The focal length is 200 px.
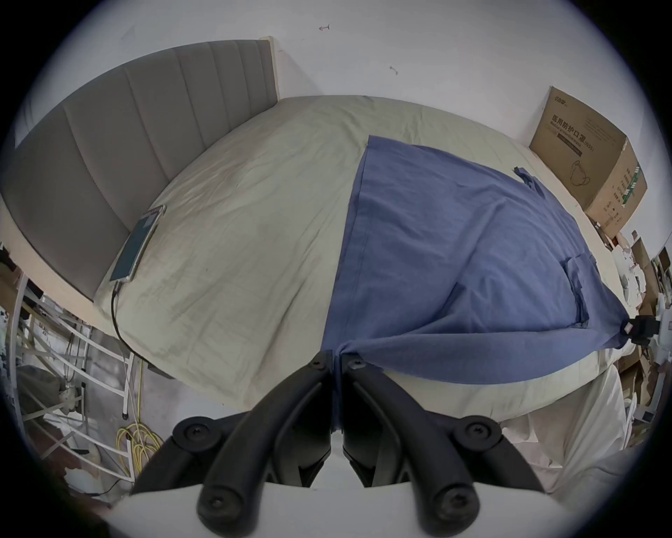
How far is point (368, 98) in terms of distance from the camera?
0.689 meters

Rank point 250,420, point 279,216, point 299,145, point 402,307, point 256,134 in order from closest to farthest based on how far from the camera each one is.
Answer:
point 250,420 → point 402,307 → point 279,216 → point 299,145 → point 256,134

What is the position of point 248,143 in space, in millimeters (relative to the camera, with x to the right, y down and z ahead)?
(-218, -314, 401)

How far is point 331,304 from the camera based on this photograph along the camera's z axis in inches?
7.14

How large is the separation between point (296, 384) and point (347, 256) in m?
0.153

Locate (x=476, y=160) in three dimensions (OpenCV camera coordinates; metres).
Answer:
(0.356, -0.279, 0.373)

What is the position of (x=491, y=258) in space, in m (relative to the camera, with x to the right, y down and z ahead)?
(0.202, -0.015, 0.208)

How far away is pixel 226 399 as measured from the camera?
133mm

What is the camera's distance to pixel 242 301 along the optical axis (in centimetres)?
18.3

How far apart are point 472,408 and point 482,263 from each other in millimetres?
167

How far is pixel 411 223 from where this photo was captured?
23.5 centimetres

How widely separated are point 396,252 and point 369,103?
78.2 centimetres

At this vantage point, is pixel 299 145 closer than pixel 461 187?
No

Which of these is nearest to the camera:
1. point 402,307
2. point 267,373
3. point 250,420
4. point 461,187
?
point 250,420

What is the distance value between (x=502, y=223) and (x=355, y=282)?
0.268 meters

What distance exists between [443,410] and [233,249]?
0.910 feet

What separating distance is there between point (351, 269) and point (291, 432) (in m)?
0.163

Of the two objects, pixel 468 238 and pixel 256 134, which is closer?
pixel 468 238

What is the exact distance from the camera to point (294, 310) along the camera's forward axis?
0.587 ft

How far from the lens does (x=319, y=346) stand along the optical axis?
161 mm

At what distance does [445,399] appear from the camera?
0.134m

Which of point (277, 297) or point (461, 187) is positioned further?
point (461, 187)

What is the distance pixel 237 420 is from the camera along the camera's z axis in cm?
5.3
